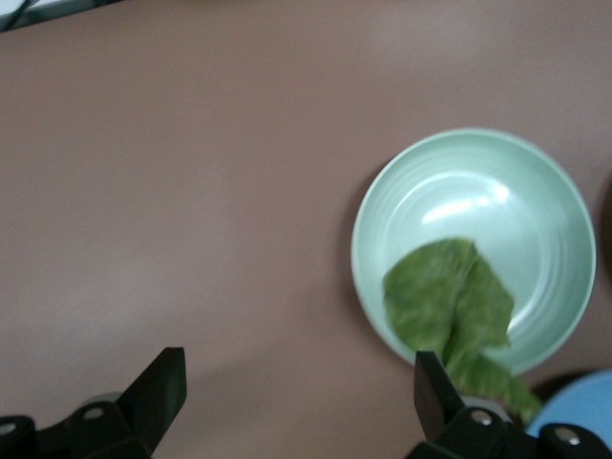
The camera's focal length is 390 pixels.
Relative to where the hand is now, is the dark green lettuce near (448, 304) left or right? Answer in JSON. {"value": "right"}
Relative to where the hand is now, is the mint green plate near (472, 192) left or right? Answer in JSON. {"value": "right"}
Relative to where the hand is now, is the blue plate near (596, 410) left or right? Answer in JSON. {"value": "right"}
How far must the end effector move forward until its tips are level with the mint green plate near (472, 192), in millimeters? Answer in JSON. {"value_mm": 177}
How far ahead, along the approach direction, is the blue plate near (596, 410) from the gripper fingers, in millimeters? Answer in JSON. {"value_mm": 149}
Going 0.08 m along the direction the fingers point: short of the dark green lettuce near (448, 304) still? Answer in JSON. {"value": true}
